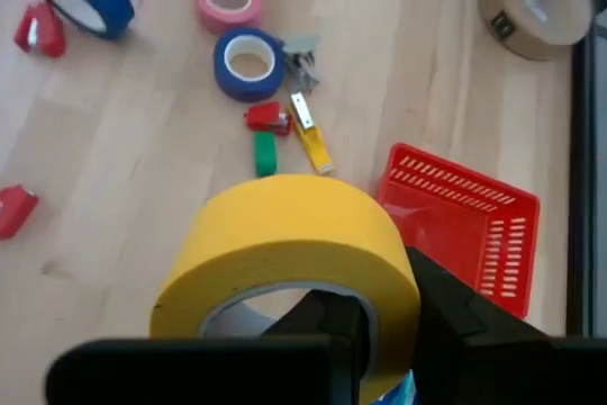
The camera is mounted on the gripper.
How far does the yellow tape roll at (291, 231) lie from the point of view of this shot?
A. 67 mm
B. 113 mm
A
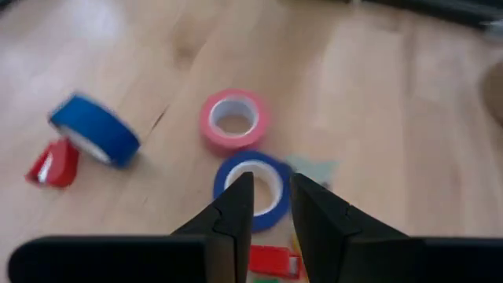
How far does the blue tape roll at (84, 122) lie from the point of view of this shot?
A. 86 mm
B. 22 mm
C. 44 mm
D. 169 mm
D
